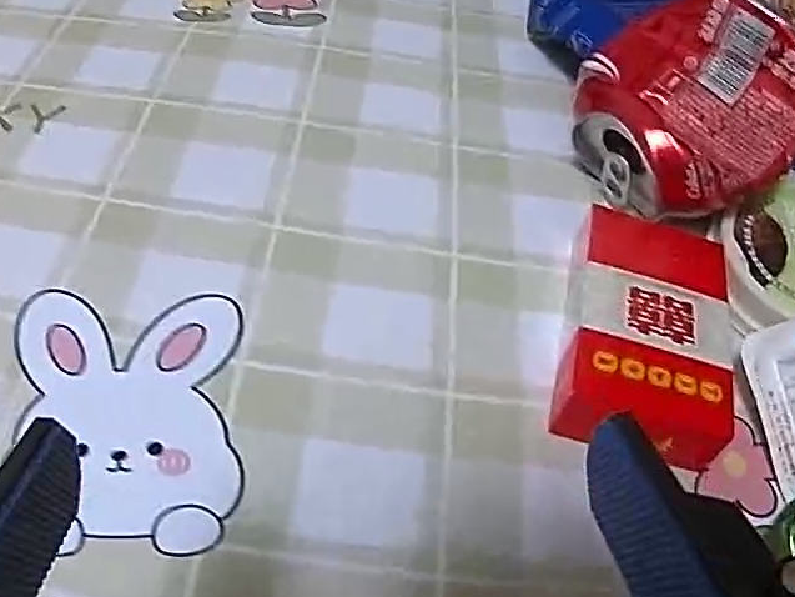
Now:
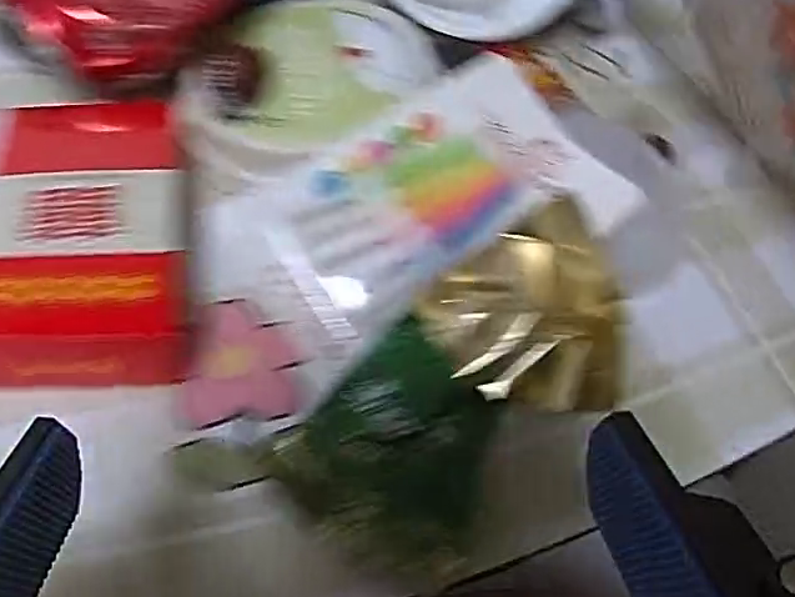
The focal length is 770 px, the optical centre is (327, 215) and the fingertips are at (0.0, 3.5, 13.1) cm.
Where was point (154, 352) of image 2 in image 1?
[704, 444]
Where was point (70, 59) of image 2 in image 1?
[644, 178]
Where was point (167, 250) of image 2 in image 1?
[726, 367]
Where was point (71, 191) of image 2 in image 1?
[658, 296]
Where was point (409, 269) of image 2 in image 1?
out of view
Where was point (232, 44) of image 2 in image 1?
[760, 209]
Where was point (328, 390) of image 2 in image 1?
[791, 501]
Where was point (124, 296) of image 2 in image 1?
[697, 395]
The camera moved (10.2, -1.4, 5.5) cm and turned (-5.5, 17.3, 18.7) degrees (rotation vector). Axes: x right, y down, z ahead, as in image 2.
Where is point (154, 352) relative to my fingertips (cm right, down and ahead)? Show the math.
Same point in image 1: (704, 444)
Lens distortion: too large to triangulate
Depth by eye: about 18.0 cm
Right of the camera: about -4.2 cm
Down from the camera: about 3.3 cm
Offset = (right, down, depth) - fingertips = (-4.2, 3.3, 18.0) - (0.0, 3.5, 13.1) = (-4.2, -0.2, 4.9) cm
Is that point where the fingertips would close? no
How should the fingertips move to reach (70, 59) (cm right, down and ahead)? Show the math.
Same point in image 1: (644, 178)
Lens distortion: too large to triangulate
Depth by eye: about 22.7 cm
Right of the camera: about -8.0 cm
Down from the camera: about -4.9 cm
Offset = (right, down, depth) - fingertips = (-8.0, -4.9, 22.7) - (0.0, 3.5, 13.1) = (-8.0, -8.4, 9.6) cm
Is that point where the fingertips would close? no
